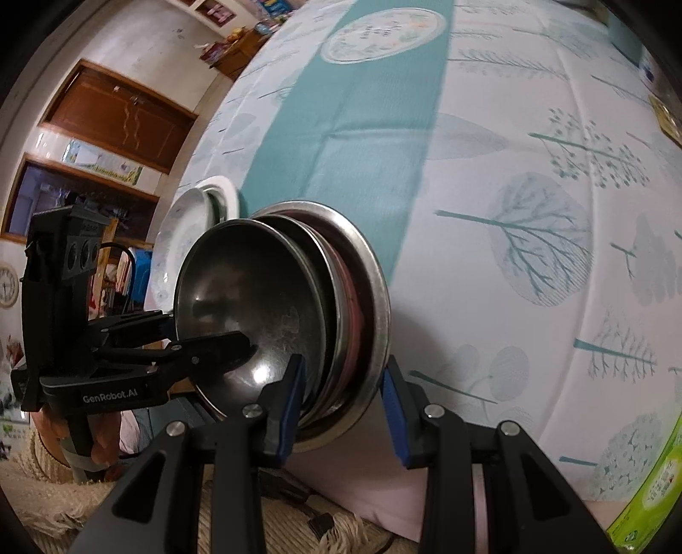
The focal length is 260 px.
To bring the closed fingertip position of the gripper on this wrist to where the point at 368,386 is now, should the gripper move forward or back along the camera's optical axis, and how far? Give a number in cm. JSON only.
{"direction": "back", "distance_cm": 2.1}

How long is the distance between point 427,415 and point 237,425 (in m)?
0.059

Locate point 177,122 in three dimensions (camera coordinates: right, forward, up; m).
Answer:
(-2.126, 2.303, 2.202)

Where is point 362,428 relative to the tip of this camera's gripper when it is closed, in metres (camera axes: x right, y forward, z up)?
(0.015, 0.056, -0.070)

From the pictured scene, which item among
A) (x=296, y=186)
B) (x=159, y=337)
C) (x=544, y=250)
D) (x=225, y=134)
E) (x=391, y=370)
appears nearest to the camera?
(x=391, y=370)

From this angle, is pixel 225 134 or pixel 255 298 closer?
pixel 255 298

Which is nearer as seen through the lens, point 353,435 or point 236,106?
point 353,435

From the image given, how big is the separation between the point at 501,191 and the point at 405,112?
0.123 m

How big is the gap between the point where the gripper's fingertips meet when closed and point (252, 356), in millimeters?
60

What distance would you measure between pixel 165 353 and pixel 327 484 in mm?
180

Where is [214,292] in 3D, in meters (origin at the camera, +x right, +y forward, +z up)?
(-0.080, 0.149, 0.001)

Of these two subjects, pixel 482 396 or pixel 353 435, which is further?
pixel 353 435

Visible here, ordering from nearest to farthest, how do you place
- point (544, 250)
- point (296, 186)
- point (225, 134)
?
point (544, 250) < point (296, 186) < point (225, 134)

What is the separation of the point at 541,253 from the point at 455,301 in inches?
2.87

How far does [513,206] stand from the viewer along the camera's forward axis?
0.497ft

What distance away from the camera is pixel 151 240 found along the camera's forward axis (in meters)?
2.374

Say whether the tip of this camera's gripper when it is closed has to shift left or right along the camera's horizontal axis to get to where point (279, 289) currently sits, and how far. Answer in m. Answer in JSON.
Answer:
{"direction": "left", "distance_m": 0.035}

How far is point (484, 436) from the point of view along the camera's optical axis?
0.213ft

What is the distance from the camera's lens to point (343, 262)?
0.116 m

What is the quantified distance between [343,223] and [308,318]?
0.052 meters

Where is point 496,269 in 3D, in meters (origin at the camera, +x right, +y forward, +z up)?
(0.105, 0.155, 0.017)

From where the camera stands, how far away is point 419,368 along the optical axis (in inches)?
6.77

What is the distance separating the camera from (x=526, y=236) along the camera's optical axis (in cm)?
14.5

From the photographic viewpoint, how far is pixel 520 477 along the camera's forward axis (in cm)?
4.2

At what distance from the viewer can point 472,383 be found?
0.152 m

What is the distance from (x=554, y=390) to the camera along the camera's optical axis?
12.2cm

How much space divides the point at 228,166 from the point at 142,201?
323.1 centimetres
